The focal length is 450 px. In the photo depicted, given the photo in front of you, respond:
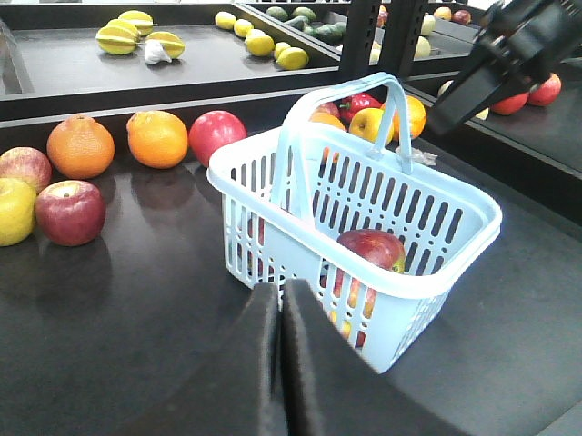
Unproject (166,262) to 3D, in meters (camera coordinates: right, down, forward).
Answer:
(-0.143, 0.075, 0.559)

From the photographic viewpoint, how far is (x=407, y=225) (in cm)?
53.5

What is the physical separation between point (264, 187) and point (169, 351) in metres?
0.220

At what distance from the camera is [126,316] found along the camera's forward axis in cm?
48.3

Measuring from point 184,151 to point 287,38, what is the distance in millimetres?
726

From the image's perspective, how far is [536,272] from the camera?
2.004 feet

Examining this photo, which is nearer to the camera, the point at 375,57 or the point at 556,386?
the point at 556,386

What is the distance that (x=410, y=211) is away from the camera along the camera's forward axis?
64.5 centimetres

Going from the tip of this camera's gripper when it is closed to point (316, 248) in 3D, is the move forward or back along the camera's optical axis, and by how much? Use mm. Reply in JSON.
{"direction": "forward", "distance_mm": 264}

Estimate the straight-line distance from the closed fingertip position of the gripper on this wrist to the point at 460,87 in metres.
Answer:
0.307

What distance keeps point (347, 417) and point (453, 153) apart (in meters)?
0.907

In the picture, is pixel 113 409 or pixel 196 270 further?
pixel 196 270

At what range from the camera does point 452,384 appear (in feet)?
1.485

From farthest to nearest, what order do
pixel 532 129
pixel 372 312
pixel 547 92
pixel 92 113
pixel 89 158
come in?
pixel 547 92
pixel 532 129
pixel 92 113
pixel 89 158
pixel 372 312

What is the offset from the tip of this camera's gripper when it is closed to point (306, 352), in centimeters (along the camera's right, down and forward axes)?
(0.4, -0.3, -3.9)

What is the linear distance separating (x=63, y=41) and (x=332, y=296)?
1185 mm

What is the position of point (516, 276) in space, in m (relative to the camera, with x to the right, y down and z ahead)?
(0.311, 0.098, 0.602)

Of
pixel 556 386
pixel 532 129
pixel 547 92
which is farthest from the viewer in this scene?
pixel 547 92

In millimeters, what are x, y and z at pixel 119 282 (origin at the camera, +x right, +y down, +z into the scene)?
(-189, 92, 524)

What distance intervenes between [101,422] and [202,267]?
0.686 ft

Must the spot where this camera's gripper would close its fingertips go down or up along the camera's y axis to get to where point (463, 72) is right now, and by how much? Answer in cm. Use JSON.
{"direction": "up", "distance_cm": 13.5}

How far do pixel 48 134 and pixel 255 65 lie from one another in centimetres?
67.5

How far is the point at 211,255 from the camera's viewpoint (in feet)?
1.891

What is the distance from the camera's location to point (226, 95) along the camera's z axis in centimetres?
94.5

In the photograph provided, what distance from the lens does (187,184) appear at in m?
0.714

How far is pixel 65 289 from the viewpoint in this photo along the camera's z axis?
507mm
